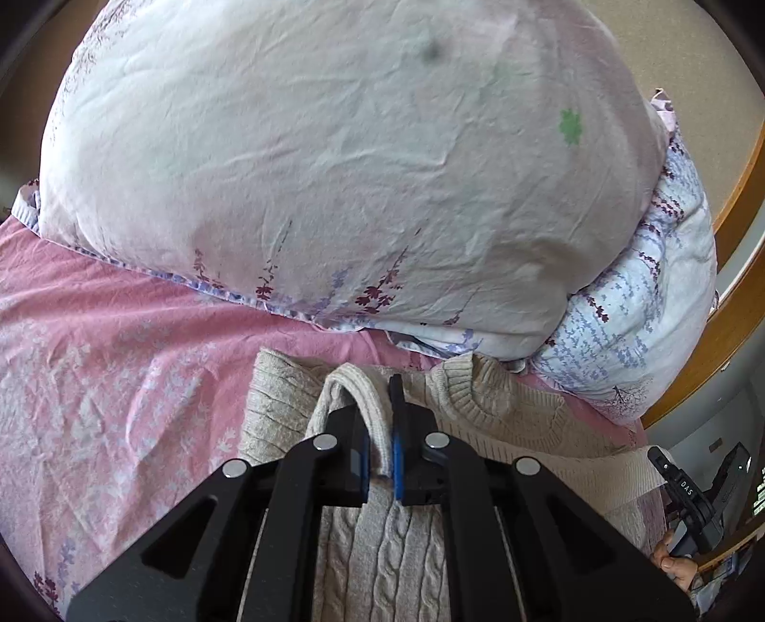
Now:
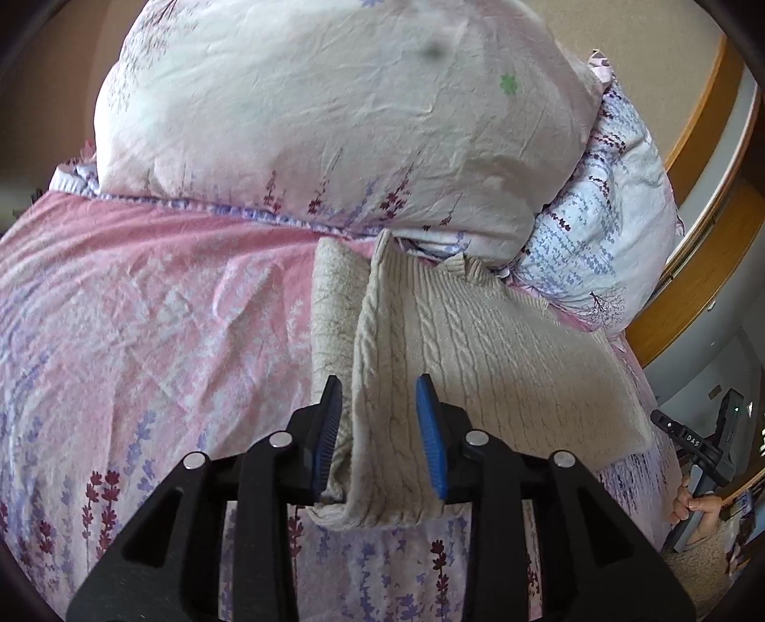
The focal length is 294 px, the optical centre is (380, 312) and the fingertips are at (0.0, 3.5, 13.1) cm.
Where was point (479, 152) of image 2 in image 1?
[515, 233]
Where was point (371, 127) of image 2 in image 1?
[340, 186]
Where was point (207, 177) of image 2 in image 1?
[126, 246]
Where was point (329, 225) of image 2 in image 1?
[290, 310]
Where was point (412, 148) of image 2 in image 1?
[407, 224]
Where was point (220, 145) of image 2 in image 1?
[131, 207]
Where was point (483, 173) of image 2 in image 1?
[516, 262]
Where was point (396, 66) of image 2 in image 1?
[389, 80]
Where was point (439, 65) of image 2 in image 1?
[466, 83]
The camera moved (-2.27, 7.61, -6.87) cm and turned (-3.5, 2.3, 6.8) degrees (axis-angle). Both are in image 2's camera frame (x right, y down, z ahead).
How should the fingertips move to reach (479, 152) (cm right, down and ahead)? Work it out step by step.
Match in image 1: (515, 233)
Lens distortion: too large to triangulate
Depth ≈ 21.4 cm
Right of the camera ≈ 8.4 cm
Down from the camera ≈ -13.6 cm
From the fingertips = (right, down, depth) − fingertips = (8.4, -13.6, 21.4) − (0.0, 3.5, 13.1) = (8.4, -17.1, 8.3) cm
Between the fingers? no
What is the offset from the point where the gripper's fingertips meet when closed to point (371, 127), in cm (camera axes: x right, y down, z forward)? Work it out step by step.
Match in image 1: (340, 186)
Lens distortion: large, but it has little effect on this depth
Without the rotation = (340, 186) rotated by (3.5, -2.3, -6.8) degrees = (310, 170)
Parallax in x = 310 − 371 = -61 px
Pixels from centre = 310 − 380 = -70 px
Depth = (focal length × move right − pixels from centre × move ahead) / parallax = (294 × (-2.27) − (-70) × (-6.87)) / (-61) = (-667.38 − 480.9) / (-61) = -1148.28 / (-61) = 18.8 cm
Right of the camera ≈ -0.7 cm
Down from the camera ≈ -13.8 cm
From the fingertips = (right, down, depth) − fingertips = (-0.7, -13.8, 18.8) − (0.0, 3.5, 13.1) = (-0.7, -17.3, 5.7) cm
Between the fingers? no
